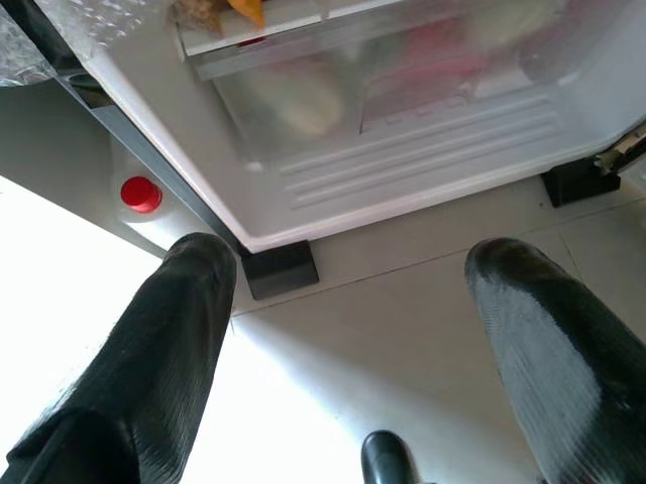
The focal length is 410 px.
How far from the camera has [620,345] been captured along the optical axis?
0.060 m

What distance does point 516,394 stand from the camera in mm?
81

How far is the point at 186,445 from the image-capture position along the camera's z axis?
0.071m

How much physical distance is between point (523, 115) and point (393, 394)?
483 mm

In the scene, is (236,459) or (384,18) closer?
(384,18)

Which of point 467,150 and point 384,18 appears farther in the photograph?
point 467,150

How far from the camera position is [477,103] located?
0.636 meters

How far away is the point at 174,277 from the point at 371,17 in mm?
391

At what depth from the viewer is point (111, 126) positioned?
10.01 inches

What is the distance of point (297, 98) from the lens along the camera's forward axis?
1.663 ft

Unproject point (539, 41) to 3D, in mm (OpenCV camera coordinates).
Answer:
(285, -270, 543)

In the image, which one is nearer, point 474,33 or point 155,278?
point 155,278

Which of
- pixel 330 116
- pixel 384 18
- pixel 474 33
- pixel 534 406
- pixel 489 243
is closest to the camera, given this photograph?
pixel 534 406

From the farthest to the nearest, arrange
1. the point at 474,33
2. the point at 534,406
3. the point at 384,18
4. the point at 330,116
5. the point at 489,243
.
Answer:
the point at 330,116
the point at 474,33
the point at 384,18
the point at 489,243
the point at 534,406

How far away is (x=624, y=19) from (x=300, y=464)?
75.6 cm

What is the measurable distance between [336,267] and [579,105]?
18.25 inches

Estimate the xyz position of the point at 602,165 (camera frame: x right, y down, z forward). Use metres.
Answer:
(0.455, -0.131, 0.673)

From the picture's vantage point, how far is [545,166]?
66.7 cm

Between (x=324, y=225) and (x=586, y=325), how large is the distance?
0.555 metres

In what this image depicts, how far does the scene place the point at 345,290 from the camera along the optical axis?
678 millimetres

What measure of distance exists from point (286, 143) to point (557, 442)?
55.7 cm

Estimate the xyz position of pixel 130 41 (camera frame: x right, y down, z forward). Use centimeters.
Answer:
(-10.5, -11.0, 22.2)

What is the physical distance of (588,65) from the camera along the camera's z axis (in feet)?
2.002
